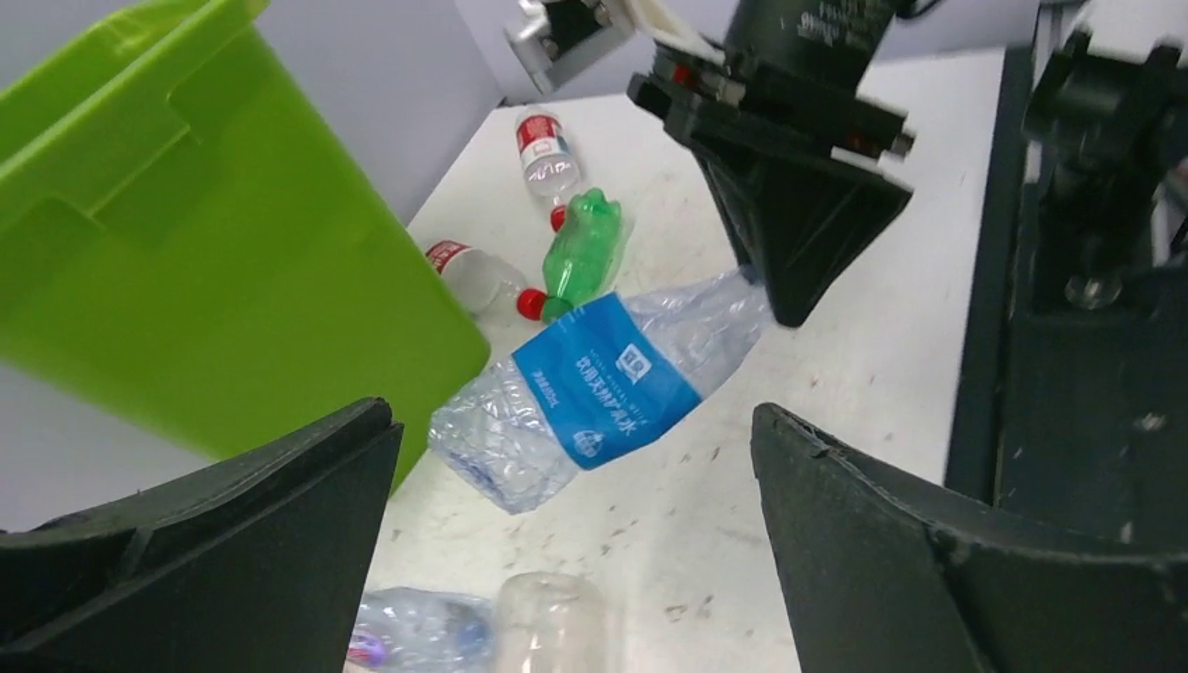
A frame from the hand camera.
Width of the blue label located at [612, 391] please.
58 mm
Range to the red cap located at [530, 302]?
604 mm
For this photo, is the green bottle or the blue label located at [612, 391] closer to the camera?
the blue label
